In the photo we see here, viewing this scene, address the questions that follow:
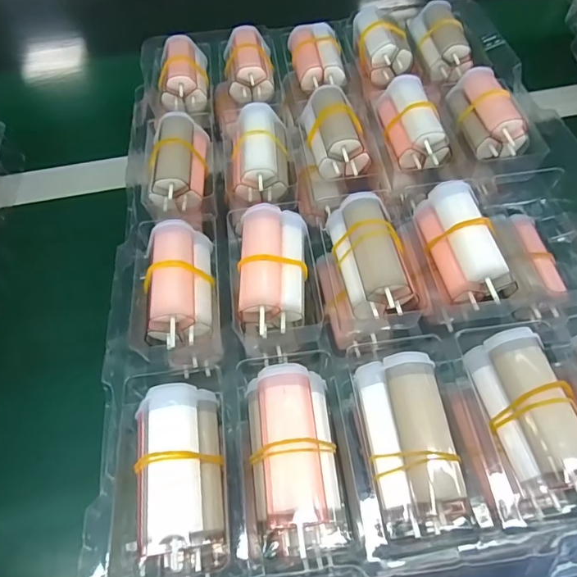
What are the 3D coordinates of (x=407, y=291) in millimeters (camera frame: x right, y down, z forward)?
(59, 1, 227)

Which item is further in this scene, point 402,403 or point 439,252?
point 439,252

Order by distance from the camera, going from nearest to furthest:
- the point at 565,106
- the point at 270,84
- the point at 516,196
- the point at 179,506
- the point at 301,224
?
the point at 179,506 → the point at 301,224 → the point at 516,196 → the point at 270,84 → the point at 565,106

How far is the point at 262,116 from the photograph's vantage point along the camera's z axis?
1.001 ft

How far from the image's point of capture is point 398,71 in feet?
1.14

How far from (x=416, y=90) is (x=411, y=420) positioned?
0.23 meters

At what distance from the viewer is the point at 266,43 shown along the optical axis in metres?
0.38

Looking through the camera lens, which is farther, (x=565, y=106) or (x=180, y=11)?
(x=180, y=11)

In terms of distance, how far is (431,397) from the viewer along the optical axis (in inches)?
7.57

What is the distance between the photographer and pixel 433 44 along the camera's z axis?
347mm

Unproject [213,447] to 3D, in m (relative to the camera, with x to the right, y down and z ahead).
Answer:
(-0.033, 0.071, 0.202)

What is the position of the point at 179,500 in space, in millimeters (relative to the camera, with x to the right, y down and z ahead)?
(-43, 83, 179)

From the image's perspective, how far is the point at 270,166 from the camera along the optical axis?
28.3 centimetres

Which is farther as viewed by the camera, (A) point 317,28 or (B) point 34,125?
(B) point 34,125

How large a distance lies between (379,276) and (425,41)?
235 millimetres

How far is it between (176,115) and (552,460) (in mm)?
288

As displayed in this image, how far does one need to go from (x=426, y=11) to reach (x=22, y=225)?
0.37m

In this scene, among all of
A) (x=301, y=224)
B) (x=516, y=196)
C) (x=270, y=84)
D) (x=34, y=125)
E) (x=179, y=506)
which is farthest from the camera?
(x=34, y=125)

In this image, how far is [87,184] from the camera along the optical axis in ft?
1.39

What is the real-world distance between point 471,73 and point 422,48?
0.06m

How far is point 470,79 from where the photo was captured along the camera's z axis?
0.32 m

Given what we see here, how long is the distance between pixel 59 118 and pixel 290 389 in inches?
65.39

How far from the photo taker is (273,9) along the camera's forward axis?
5.321 feet
